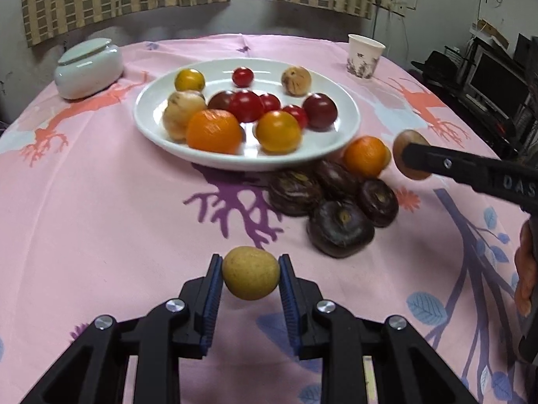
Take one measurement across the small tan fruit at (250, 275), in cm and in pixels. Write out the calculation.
True size: about 2.6 cm
Edges: (250, 246), (250, 300)
Apparent size = 300 - 246 = 54 px
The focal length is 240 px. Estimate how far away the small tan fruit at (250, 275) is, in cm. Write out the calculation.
Depth = focal length * true size / apparent size = 240 * 2.6 / 54 = 11.6 cm
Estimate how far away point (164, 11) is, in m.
0.732
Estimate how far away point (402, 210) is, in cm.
19.4
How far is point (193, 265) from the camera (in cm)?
15.5
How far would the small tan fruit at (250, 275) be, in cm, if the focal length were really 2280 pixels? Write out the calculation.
Depth = focal length * true size / apparent size = 2280 * 2.6 / 54 = 109.8 cm
